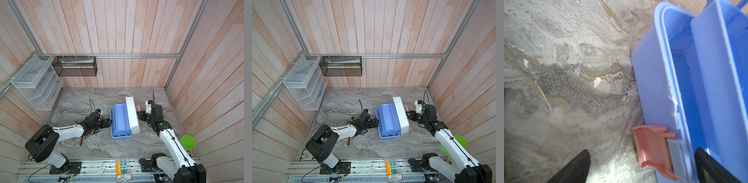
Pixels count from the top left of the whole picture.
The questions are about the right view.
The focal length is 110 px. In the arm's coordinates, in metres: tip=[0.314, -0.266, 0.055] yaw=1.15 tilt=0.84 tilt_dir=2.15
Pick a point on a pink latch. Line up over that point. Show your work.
Pink latch: pixel (651, 147)
Where the gripper would land: (621, 144)
Offset right in the picture ≈ 0.022 m
Offset up in the picture ≈ 0.000 m
Picture right, in the arm's axes = (cos(yaw), sin(yaw)) = (cos(1.15), sin(1.15)) = (0.408, 0.913)
Picture up, in the arm's axes = (-sin(yaw), cos(yaw)) = (-0.913, 0.408)
Move = offset right × picture right + offset up × picture up = 0.022 × (0.408, 0.913) + 0.000 × (-0.913, 0.408) = (0.009, 0.020) m
Target = tip + move = (0.314, -0.266) + (0.009, 0.020) = (0.323, -0.246) m
Length of the move = √(0.009² + 0.020²) = 0.022 m
Lined up already (within 0.02 m)? 0.022 ≥ 0.02, so no
